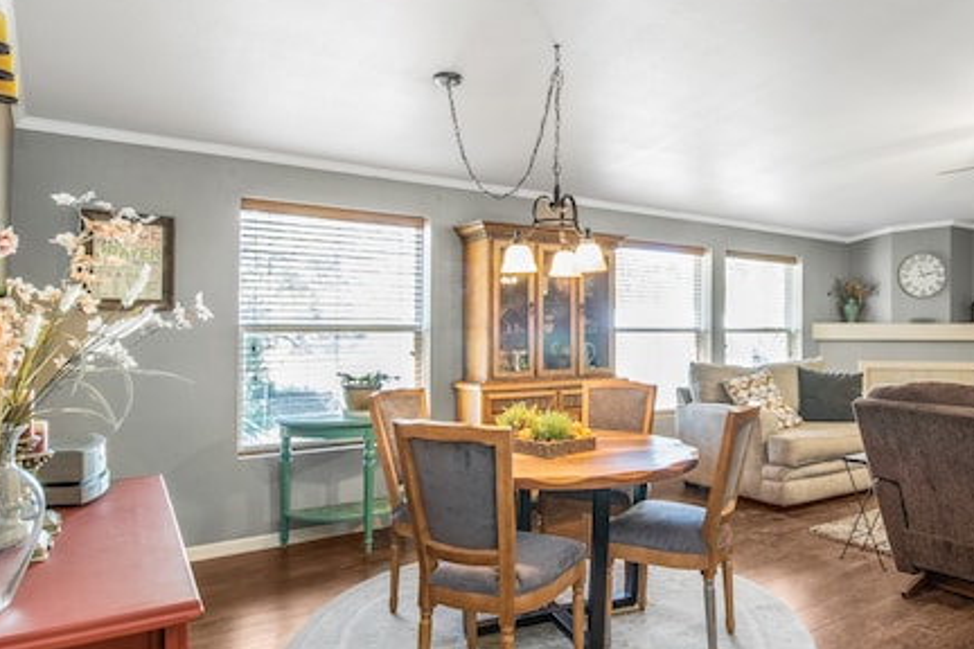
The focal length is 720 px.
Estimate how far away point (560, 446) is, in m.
2.906
